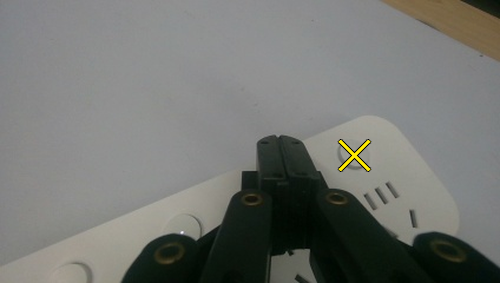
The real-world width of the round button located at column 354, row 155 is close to 0.6 inches.
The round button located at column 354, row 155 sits 4.7 inches from the camera.
